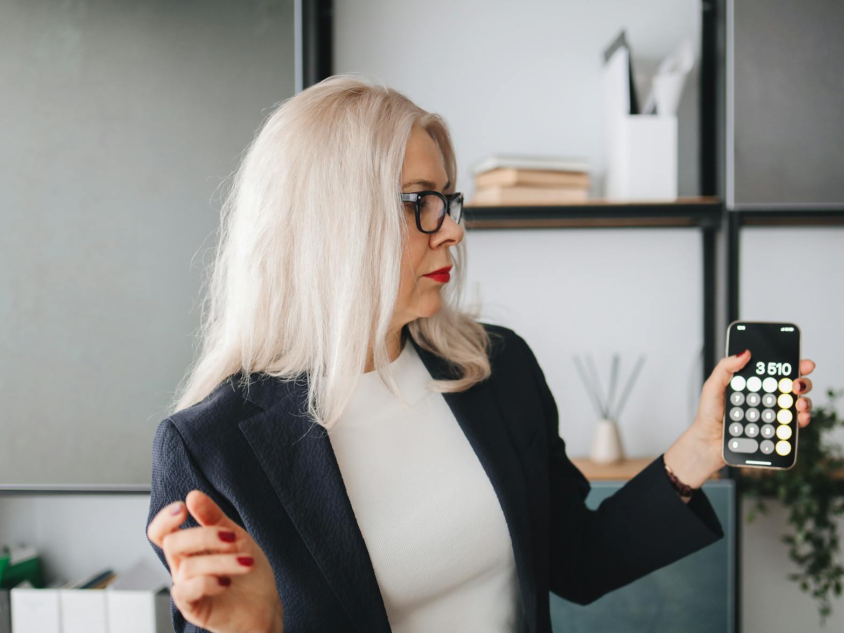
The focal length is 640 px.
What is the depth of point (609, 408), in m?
1.60
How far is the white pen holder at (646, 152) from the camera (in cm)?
142.1
